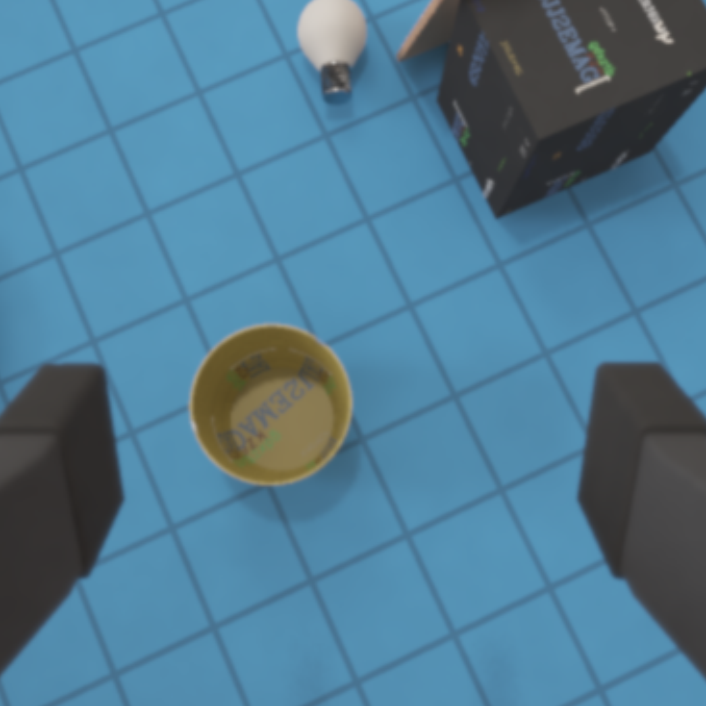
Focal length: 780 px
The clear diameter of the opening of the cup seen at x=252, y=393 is 7cm.
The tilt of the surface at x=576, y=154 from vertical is 0°.
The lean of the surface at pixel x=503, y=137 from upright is 0°.
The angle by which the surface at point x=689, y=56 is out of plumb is 90°.
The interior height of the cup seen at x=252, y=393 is 6cm.
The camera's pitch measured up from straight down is 11°.
